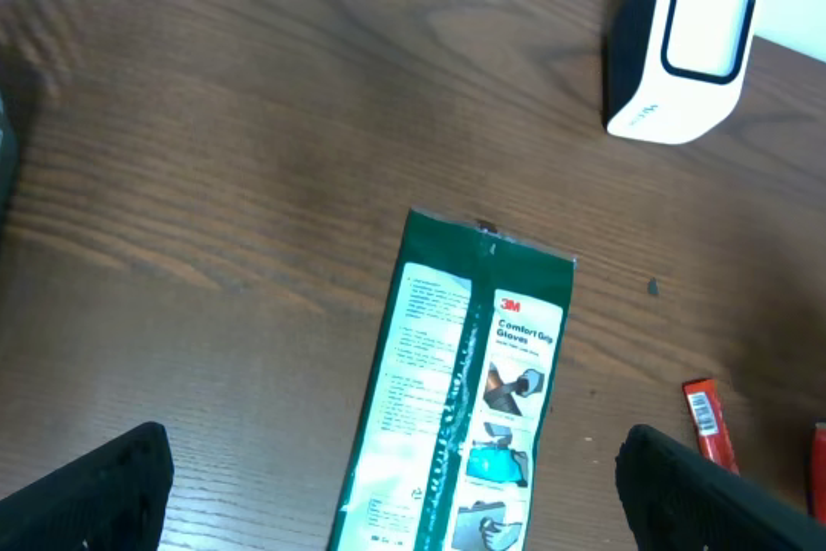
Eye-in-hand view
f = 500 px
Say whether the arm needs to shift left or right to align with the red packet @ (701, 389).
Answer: Right.
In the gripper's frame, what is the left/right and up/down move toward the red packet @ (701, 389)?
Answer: 256 mm right; 191 mm down.
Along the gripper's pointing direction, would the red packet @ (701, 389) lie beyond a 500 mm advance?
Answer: No.
